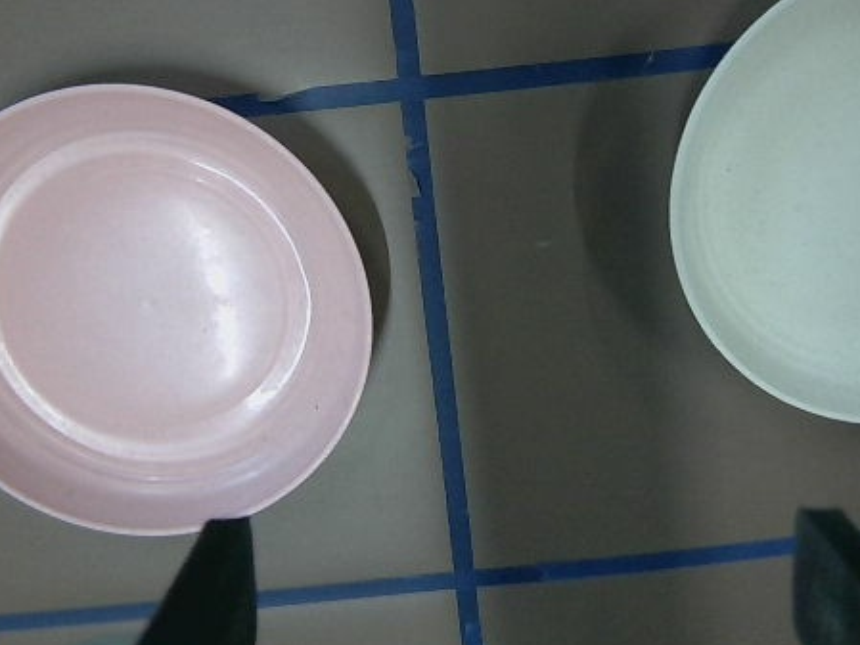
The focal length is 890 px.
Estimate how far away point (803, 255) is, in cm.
35.9
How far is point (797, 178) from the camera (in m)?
0.350
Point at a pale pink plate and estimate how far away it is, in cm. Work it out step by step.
Pixel: (135, 307)
Edge pixels: (133, 87), (133, 533)
Span in pixels = 533 - 87 = 446 px
Actual span ~ 18.4 cm
Distance from the camera = focal length * actual span / span in pixels = 890 * 18.4 / 446 = 36.7 cm
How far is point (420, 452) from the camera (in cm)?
37.4
